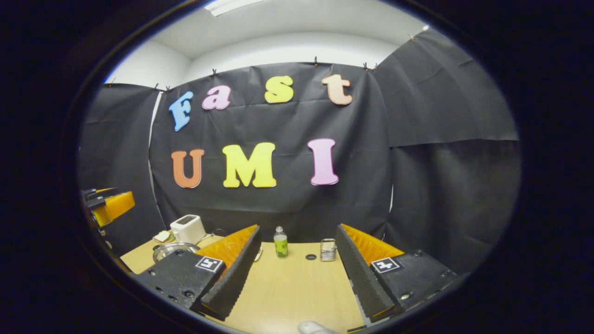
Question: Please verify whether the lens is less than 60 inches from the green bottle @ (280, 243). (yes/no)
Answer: yes

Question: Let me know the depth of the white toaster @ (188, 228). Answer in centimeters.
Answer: Close to 69.5 centimeters.

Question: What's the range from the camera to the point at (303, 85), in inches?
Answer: Roughly 33.6 inches from the viewpoint.

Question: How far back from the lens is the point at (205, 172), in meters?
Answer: Roughly 0.918 meters.

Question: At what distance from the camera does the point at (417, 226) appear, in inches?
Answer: I'd estimate 25.9 inches.

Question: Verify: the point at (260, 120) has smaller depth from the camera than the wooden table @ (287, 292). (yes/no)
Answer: no

